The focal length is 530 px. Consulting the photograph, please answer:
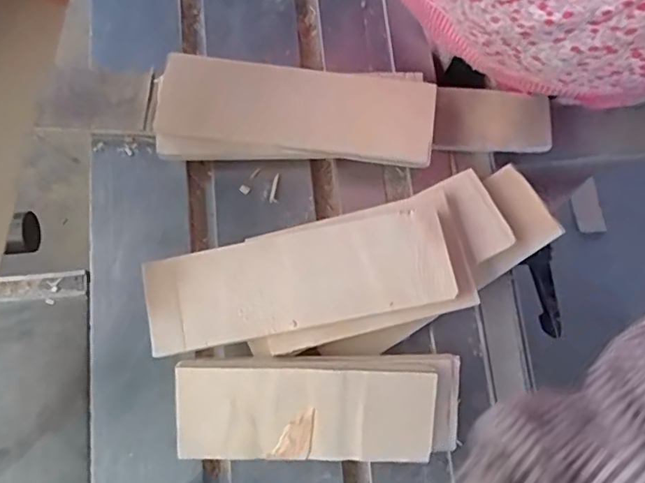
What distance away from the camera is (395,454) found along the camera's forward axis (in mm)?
396

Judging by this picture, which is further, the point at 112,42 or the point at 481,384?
the point at 112,42

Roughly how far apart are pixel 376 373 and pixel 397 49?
297 mm

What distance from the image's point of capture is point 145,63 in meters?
0.48

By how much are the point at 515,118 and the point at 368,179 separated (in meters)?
0.14

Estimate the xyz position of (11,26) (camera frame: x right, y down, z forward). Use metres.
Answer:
(-0.184, -0.128, 0.305)

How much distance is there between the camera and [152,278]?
392mm

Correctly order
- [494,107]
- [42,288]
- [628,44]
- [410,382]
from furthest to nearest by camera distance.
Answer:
[494,107]
[42,288]
[410,382]
[628,44]

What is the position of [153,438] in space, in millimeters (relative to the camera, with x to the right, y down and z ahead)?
(-132, 154, 408)

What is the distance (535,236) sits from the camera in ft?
1.46

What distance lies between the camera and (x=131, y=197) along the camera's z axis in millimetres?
460

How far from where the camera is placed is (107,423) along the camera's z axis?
1.326 ft

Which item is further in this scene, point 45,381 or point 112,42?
point 112,42

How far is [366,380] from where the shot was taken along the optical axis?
38.4cm

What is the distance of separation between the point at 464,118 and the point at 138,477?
40.1cm

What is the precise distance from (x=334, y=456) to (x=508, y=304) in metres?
0.19

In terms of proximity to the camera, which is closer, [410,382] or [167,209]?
[410,382]

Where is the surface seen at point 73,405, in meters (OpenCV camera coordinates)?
(-0.199, 0.131, 0.413)

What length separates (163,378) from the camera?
42.2cm

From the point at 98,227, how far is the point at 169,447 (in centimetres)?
19.1

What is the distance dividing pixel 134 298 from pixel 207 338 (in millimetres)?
91

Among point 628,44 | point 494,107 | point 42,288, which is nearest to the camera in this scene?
point 628,44

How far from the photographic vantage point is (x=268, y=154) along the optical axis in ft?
1.45
